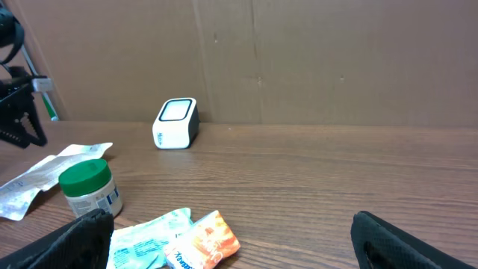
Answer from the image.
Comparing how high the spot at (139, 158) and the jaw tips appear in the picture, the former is higher.
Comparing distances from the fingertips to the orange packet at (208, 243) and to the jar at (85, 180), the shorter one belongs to the orange packet.
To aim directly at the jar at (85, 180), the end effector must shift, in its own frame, down.
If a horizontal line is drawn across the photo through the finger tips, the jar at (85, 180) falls above it.
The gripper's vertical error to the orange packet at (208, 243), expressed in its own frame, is 15.6 cm down.
